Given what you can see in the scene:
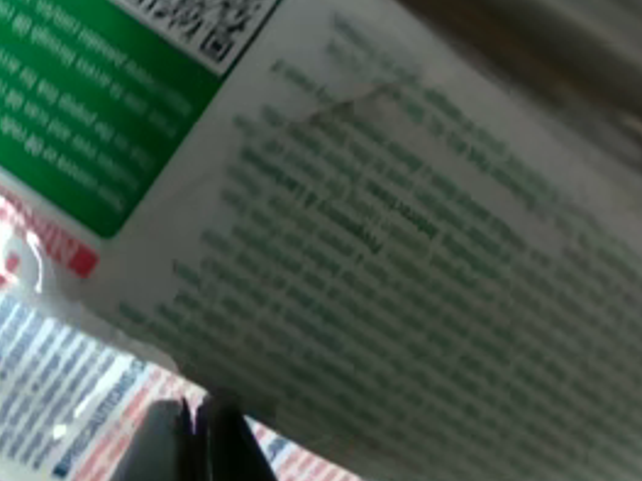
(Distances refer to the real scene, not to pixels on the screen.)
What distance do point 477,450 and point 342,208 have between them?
0.126 feet

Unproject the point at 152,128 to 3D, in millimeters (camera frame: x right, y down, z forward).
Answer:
(-17, -11, 77)

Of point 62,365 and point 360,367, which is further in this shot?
point 62,365

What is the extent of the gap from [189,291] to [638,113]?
101mm

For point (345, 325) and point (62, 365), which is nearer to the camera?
point (345, 325)

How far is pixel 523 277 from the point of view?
95mm

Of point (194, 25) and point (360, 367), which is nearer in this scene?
point (194, 25)

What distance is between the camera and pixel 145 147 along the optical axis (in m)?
0.078

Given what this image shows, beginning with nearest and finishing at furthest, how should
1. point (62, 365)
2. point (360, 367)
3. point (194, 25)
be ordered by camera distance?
1. point (194, 25)
2. point (360, 367)
3. point (62, 365)

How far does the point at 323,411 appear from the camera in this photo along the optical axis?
97 mm

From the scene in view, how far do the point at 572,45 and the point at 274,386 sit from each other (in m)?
0.086

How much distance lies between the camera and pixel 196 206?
0.082 meters

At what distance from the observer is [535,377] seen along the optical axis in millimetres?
101

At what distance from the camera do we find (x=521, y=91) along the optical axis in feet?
0.478

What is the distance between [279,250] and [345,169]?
1.1 cm

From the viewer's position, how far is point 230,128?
0.260 ft

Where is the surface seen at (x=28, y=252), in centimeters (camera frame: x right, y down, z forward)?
(-3.1, 0.1, 8.0)

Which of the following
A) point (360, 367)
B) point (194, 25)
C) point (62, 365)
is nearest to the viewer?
point (194, 25)

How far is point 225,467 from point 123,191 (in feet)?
0.094

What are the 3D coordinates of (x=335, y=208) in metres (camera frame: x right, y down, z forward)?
(0.001, -0.003, 0.086)

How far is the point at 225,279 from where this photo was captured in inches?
3.41

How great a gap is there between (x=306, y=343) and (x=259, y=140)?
2.5 cm

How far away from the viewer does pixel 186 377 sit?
91mm
